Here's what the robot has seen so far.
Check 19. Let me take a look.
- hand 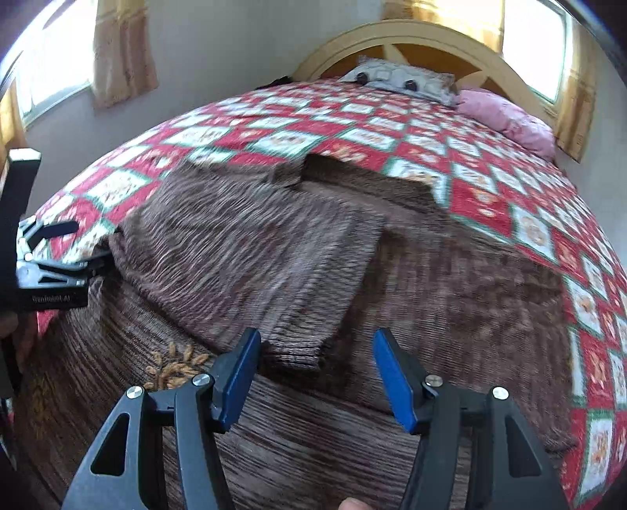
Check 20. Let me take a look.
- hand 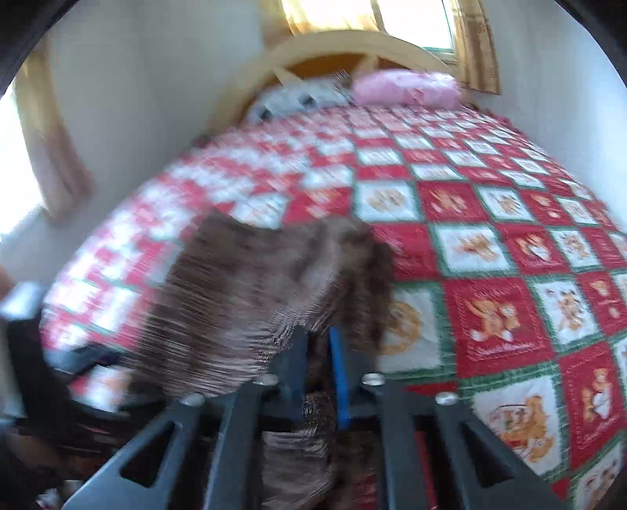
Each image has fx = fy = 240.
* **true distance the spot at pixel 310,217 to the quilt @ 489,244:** 0.219m
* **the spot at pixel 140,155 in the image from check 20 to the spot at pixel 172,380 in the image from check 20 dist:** 1.938m
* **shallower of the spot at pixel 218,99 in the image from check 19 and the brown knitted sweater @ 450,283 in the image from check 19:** the brown knitted sweater @ 450,283 in the image from check 19
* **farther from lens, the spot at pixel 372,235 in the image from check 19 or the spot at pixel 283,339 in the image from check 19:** the spot at pixel 372,235 in the image from check 19
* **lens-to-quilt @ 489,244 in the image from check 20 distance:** 0.213m
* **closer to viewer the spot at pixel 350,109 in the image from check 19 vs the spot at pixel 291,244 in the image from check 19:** the spot at pixel 291,244 in the image from check 19
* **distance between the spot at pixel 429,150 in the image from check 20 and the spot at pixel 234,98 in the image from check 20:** 1.534m
